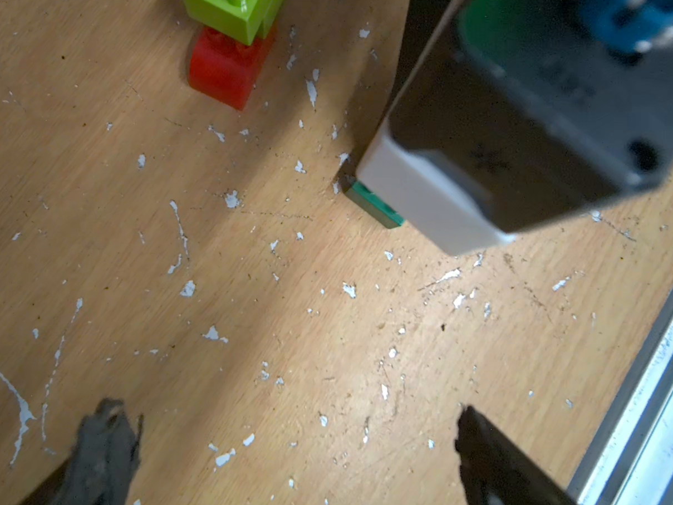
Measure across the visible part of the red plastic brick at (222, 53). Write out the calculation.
Actual size ≈ 3.5 cm
Opposite edges: (196, 42), (260, 70)
Size in the image = √((260 - 196)² + (70 - 42)²) = 70 px
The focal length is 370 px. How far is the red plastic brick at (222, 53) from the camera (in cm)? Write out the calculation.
Depth = focal length × actual size / size in the image = 370 × 3.5 / 70 = 18.5 cm
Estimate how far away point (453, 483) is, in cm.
20.2
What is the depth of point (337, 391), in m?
0.201
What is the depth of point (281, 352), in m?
0.201
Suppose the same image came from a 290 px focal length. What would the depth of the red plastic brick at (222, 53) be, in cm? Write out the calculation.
Depth = focal length × actual size / size in the image = 290 × 3.5 / 70 = 14.5 cm
